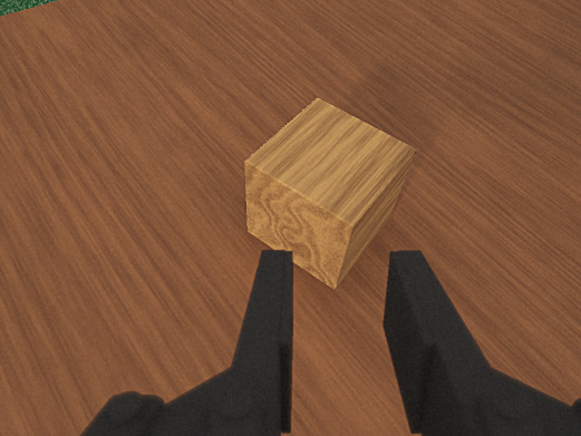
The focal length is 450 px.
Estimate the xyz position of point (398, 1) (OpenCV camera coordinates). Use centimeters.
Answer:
(10.3, -20.7, 42.4)

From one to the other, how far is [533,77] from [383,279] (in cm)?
24.3

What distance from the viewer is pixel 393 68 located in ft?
1.183

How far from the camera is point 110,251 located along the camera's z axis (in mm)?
247

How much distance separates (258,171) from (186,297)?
78 mm

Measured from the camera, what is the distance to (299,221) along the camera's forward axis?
21.6 cm

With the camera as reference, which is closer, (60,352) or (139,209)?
(60,352)

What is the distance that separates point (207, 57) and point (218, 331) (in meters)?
0.229

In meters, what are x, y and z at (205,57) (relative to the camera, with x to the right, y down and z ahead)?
(-0.067, -0.128, 0.355)

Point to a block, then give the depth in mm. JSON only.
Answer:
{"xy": [325, 189], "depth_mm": 202}

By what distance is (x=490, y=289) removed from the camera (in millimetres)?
246

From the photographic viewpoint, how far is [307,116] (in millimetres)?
230

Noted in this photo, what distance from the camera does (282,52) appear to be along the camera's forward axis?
365 mm

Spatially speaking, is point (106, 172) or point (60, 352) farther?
point (106, 172)

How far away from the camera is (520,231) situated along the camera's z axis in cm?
27.0

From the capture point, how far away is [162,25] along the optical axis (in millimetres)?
378

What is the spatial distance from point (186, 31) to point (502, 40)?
0.277m
